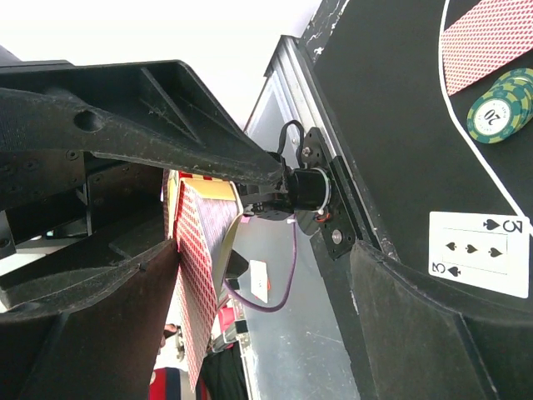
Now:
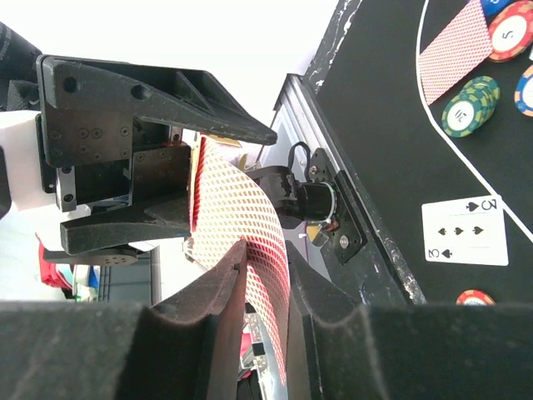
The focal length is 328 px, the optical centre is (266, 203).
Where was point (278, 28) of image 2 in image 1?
out of view
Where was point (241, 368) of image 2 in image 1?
[223, 342]
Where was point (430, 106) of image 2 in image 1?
[451, 97]
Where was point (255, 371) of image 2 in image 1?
[237, 345]
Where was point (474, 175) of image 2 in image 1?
[498, 189]
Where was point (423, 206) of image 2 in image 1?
[432, 213]
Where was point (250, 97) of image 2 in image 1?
[238, 61]
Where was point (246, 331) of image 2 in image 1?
[230, 305]
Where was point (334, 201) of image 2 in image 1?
[328, 190]
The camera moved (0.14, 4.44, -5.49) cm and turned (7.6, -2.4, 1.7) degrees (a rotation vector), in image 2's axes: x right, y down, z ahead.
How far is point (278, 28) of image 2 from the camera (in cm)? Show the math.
Match in image 1: out of view, so can't triangulate
Depth by eye: about 60.4 cm
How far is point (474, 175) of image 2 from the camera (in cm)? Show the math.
Match in image 1: (498, 189)
Lens distortion: small
Corrected for the turn = (498, 189) rotated by (-7.6, 2.4, -1.7) degrees = (520, 226)
Shift in y = 226 - 175 = 51 px
Pixels from centre = 226 - 203 = 23 px
Depth = (focal length * move down - pixels from centre * move ahead) / shift = (328 * 4.44 - 23 * (-5.49)) / 51 = (1456.32 - (-126.27)) / 51 = 1582.59 / 51 = 31.0 cm
